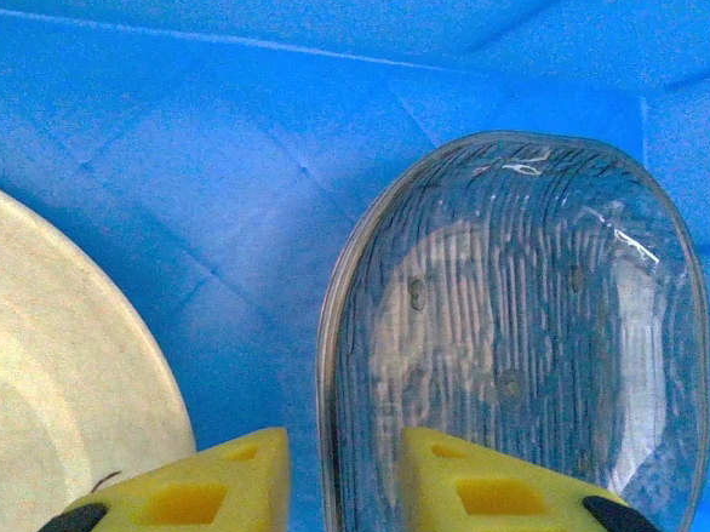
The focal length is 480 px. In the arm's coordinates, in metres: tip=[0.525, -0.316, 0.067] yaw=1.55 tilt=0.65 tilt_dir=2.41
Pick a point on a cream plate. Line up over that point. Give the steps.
Cream plate: at (33, 398)
Where the gripper would land: (288, 414)
Offset right in the image ≈ -0.055 m
Offset up in the image ≈ 0.012 m
Image right, in the arm's axes = (cos(yaw), sin(yaw)) = (cos(1.55), sin(1.55)) = (0.021, 1.000)
Image up, in the arm's axes = (-sin(yaw), cos(yaw)) = (-1.000, 0.021)
Move = offset right × image right + offset up × image up = -0.055 × (0.021, 1.000) + 0.012 × (-1.000, 0.021) = (-0.013, -0.055) m
Target = tip + move = (0.525, -0.316) + (-0.013, -0.055) = (0.512, -0.371) m
Distance to move = √((-0.013)² + (-0.055)²) = 0.057 m
Lined up to begin with (within 0.02 m)? 0.057 ≥ 0.02, so no
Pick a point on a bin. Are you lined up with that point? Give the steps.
Bin: at (192, 143)
Where the gripper would land: (288, 414)
Offset right in the image ≈ -0.024 m
Offset up in the image ≈ 0.067 m
Image right, in the arm's axes = (cos(yaw), sin(yaw)) = (cos(1.55), sin(1.55)) = (0.021, 1.000)
Image up, in the arm's axes = (-sin(yaw), cos(yaw)) = (-1.000, 0.021)
Move = offset right × image right + offset up × image up = -0.024 × (0.021, 1.000) + 0.067 × (-1.000, 0.021) = (-0.068, -0.023) m
Target = tip + move = (0.525, -0.316) + (-0.068, -0.023) = (0.457, -0.339) m
Distance to move = √((-0.068)² + (-0.023)²) = 0.072 m
Lined up (within 0.02 m)? 0.072 ≥ 0.02, so no
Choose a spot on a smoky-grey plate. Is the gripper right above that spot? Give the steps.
Smoky-grey plate: at (517, 325)
Where the gripper would land: (288, 414)
Offset right in the image ≈ 0.069 m
Offset up in the image ≈ 0.020 m
Image right, in the arm's axes = (cos(yaw), sin(yaw)) = (cos(1.55), sin(1.55)) = (0.021, 1.000)
Image up, in the arm's axes = (-sin(yaw), cos(yaw)) = (-1.000, 0.021)
Move = offset right × image right + offset up × image up = 0.069 × (0.021, 1.000) + 0.020 × (-1.000, 0.021) = (-0.019, 0.069) m
Target = tip + move = (0.525, -0.316) + (-0.019, 0.069) = (0.506, -0.247) m
Distance to move = √((-0.019)² + 0.069²) = 0.072 m
Lined up (within 0.02 m)? 0.072 ≥ 0.02, so no
